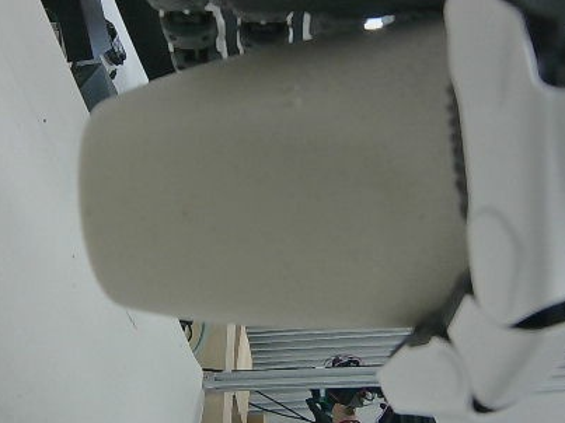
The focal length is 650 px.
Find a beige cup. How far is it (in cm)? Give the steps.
Location: (275, 179)
Edges: (255, 54), (283, 328)
Span in the image = √((283 - 255)² + (328 - 54)²) = 275 px
Real span ≈ 5.0 cm
Depth = focal length · real span / span in the image = 650 · 5.0 / 275 = 11.8 cm
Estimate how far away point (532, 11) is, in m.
0.072
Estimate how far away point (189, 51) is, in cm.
15.6
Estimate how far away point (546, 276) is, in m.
0.082
